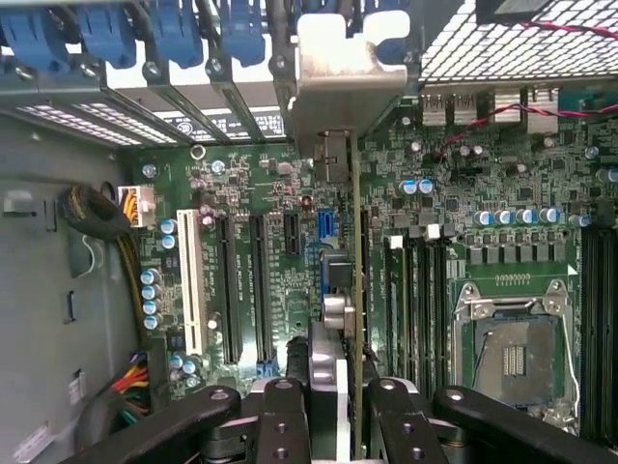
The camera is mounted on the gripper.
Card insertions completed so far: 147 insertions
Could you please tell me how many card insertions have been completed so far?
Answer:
So far, 147 insertions have been completed.
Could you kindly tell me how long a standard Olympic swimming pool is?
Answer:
A standard Olympic swimming pool is 50 metres long.
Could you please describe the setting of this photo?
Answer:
It shows the inside of an open computer case.
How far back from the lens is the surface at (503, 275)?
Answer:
0.23 meters
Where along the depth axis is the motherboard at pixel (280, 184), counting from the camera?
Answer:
0.23 meters
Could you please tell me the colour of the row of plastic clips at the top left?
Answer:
The plastic clips are blue.
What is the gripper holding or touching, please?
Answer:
A circuit card seen edge-on
